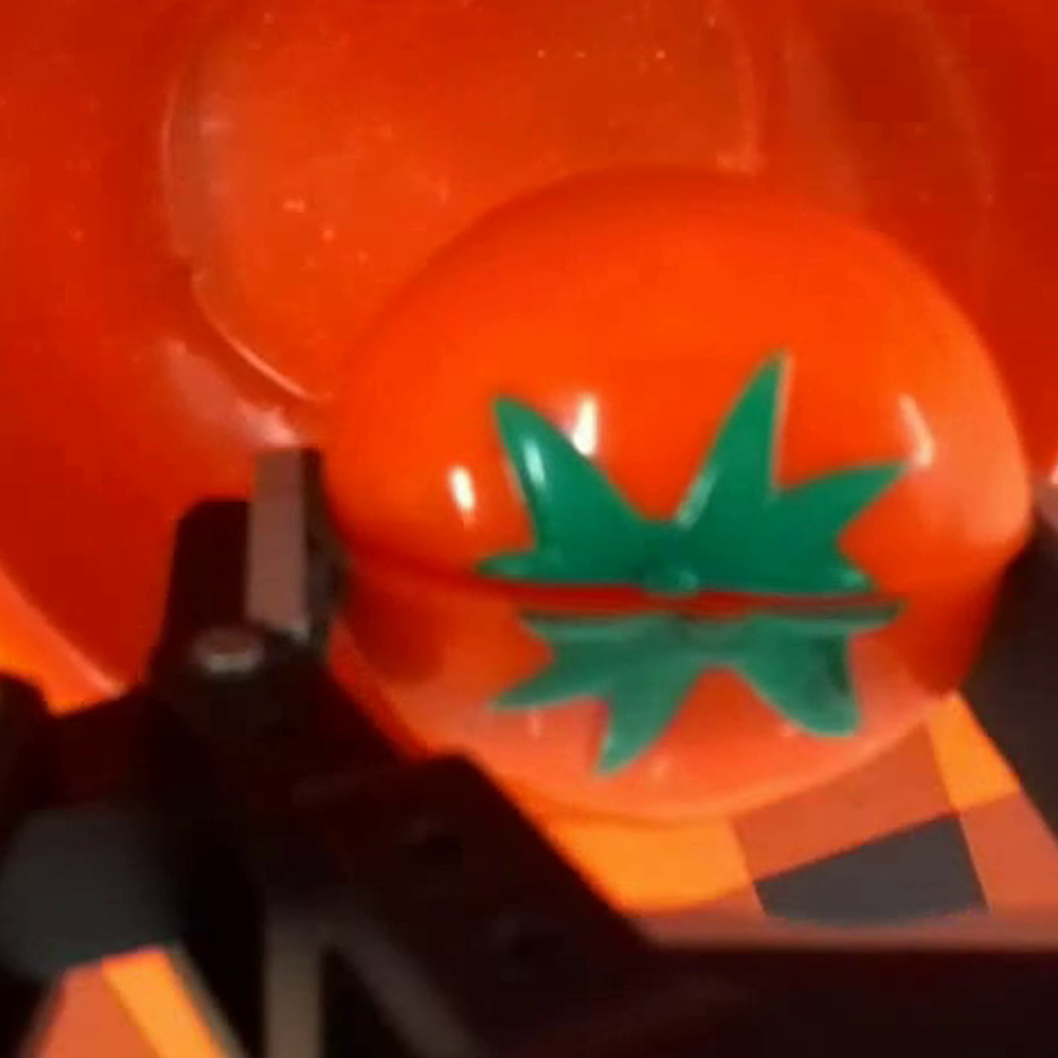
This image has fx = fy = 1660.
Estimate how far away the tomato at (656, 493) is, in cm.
14.5
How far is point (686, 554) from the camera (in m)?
0.14
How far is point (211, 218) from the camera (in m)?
0.25
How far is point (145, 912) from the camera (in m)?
0.12
